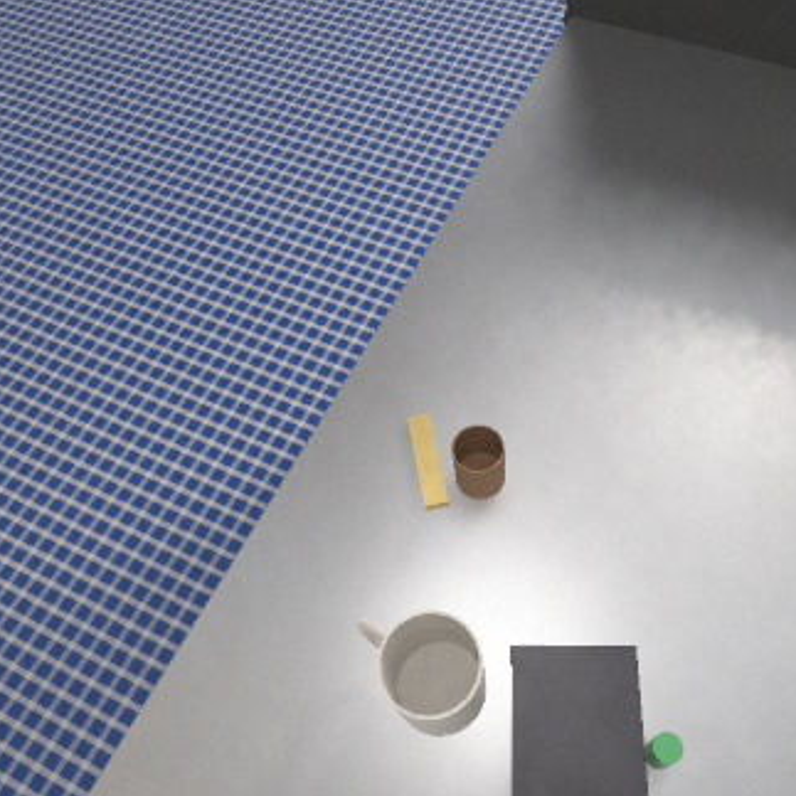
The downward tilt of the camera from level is 59 deg.
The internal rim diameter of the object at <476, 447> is 47 millimetres.
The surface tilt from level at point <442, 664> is 0 deg.
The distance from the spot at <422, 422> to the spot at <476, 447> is 67 millimetres.
